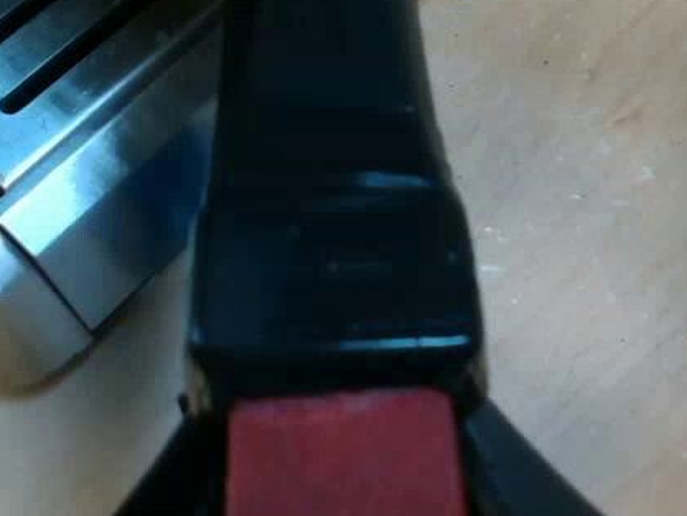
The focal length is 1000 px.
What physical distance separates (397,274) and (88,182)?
14.1 cm

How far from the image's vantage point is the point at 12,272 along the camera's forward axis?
208mm

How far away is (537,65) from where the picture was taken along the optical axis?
0.987 feet

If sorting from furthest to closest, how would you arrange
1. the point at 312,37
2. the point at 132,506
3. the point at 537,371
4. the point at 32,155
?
the point at 537,371
the point at 32,155
the point at 312,37
the point at 132,506

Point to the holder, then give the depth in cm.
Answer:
[328, 147], 9.6 cm

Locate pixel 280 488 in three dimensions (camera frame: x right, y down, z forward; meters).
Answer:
(-0.005, 0.019, 0.083)

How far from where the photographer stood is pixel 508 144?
0.290 meters

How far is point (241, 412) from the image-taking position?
8.6 centimetres

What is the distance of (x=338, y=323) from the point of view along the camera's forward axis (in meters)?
0.086

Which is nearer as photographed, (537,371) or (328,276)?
(328,276)

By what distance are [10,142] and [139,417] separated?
0.078 meters

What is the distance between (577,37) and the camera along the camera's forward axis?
30.6 cm

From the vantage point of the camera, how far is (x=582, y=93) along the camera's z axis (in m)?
0.298

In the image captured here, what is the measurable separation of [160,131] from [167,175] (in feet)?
0.040

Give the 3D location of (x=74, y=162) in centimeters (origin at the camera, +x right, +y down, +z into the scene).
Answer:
(-5.8, -2.1, 21.5)

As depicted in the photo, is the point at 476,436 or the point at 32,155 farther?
the point at 32,155

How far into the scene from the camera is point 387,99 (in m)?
0.099
